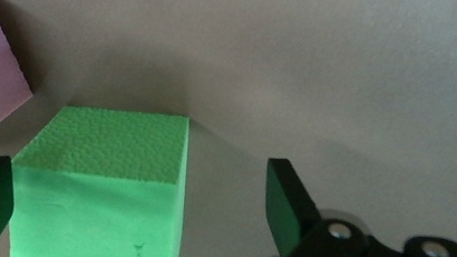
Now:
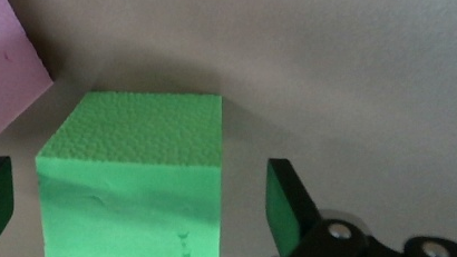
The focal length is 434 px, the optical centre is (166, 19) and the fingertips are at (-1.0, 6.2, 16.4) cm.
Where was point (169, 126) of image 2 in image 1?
[136, 143]
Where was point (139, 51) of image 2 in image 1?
[116, 70]
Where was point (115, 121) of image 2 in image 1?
[86, 136]
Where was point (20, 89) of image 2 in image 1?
[0, 100]
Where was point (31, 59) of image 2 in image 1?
[13, 72]
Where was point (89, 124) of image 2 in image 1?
[62, 136]
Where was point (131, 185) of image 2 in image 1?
[94, 196]
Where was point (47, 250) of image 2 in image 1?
[12, 254]
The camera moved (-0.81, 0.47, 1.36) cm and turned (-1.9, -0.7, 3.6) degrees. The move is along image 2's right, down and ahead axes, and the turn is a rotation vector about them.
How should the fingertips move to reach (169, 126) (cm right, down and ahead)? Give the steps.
In image 1: (136, 143)
Lens distortion: small
Corrected for the turn = (136, 143) rotated by (1.9, 0.7, -3.6) degrees = (149, 129)
Disparity in x = 149 - 169 = -20 px
Pixels from centre = 149 - 166 = -17 px
Depth = (focal length * move right - pixels from centre * move ahead) / disparity = (434 * (-0.81) - (-17) * 1.36) / (-20) = (-351.54 - (-23.12)) / (-20) = -328.42 / (-20) = 16.4 cm
Right of the camera = (x - centre x) * depth / focal length = (169 - 166) * 16.4 / 434 = 0.1 cm
Down from the camera = (y - centre y) * depth / focal length = (126 - 19) * 16.4 / 434 = 4.0 cm
From the fingertips = (right, down, depth) - fingertips = (0.1, 4.0, 16.4) - (-1.0, 6.2, 16.4) = (1.1, -2.2, 0.0) cm
Between the fingers? no
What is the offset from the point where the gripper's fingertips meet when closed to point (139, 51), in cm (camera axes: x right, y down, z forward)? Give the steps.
In image 1: (116, 70)
Lens distortion: small
Corrected for the turn = (116, 70) rotated by (1.9, 0.7, -3.6) degrees = (124, 58)
Disparity in x = 124 - 139 = -15 px
Pixels from centre = 124 - 166 = -42 px
Depth = (focal length * move right - pixels from centre * move ahead) / disparity = (434 * (-0.81) - (-42) * 1.36) / (-15) = (-351.54 - (-57.12)) / (-15) = -294.42 / (-15) = 19.6 cm
Right of the camera = (x - centre x) * depth / focal length = (139 - 166) * 19.6 / 434 = -1.2 cm
Down from the camera = (y - centre y) * depth / focal length = (51 - 19) * 19.6 / 434 = 1.4 cm
From the fingertips = (right, down, depth) - fingertips = (-1.2, 1.4, 19.6) - (-1.0, 6.2, 16.4) = (-0.2, -4.8, 3.2) cm
Between the fingers? no
